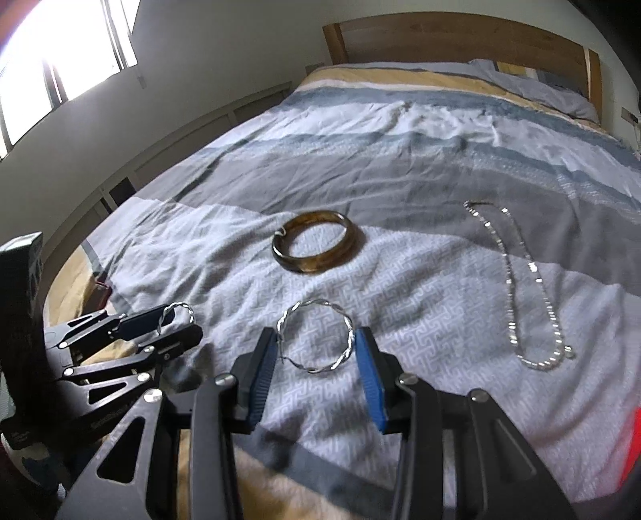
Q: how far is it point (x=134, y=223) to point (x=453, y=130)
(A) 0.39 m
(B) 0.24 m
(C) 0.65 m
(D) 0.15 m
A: (C)
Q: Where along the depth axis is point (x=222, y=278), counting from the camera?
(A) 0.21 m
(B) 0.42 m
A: (A)
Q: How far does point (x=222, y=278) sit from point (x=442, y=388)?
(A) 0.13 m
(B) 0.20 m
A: (B)
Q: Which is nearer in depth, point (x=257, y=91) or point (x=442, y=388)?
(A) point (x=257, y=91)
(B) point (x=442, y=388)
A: (B)
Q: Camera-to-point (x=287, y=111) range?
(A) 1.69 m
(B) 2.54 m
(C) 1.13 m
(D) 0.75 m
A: (D)
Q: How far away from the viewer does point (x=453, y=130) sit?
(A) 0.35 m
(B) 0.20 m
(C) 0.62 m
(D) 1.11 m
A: (A)
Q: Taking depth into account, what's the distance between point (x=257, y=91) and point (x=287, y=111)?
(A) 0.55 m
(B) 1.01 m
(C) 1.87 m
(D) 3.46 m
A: (B)
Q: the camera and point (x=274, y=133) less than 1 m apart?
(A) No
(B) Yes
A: (B)
